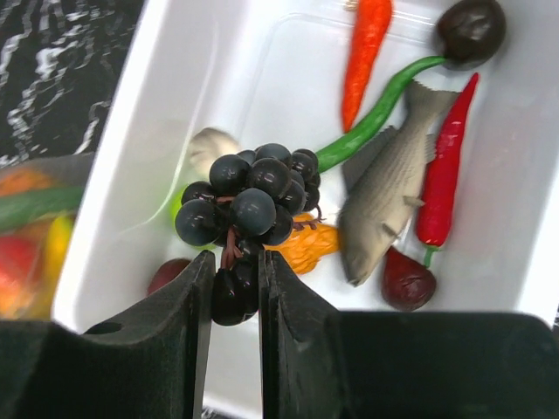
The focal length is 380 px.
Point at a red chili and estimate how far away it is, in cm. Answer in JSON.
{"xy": [441, 178], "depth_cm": 35.8}
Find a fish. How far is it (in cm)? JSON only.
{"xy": [382, 174], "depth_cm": 36.0}
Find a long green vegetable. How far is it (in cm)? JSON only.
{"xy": [335, 153], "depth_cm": 37.6}
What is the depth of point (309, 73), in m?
0.402
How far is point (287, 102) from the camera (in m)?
0.403
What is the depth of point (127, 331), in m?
0.069
